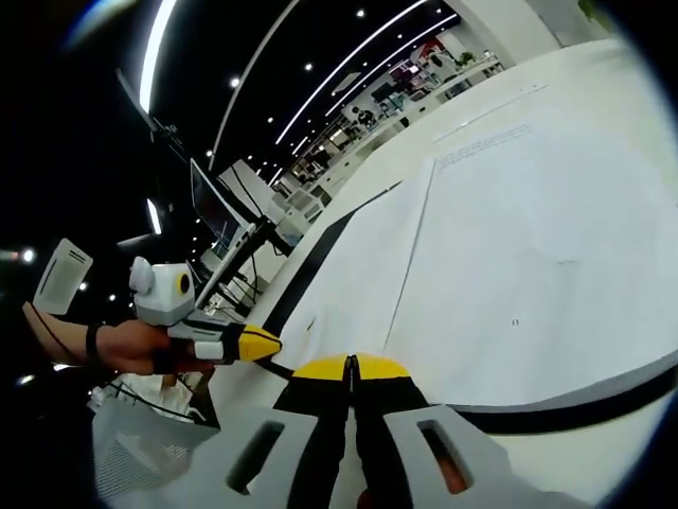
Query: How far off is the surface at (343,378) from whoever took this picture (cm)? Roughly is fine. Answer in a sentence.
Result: The camera is 8 centimeters from the surface at (343,378).
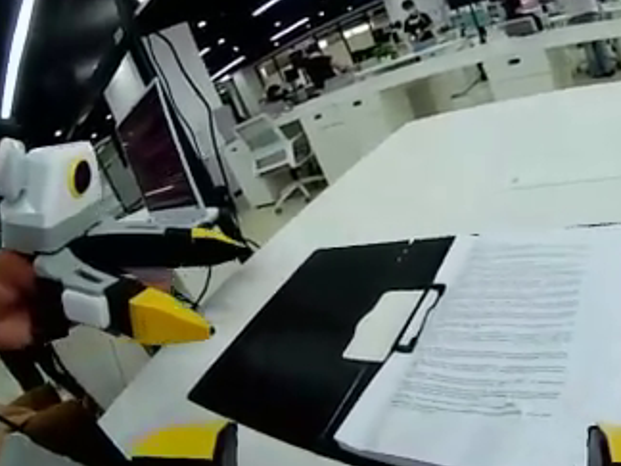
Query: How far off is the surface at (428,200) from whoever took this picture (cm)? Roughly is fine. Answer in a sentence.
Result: The camera is 64 centimeters from the surface at (428,200).
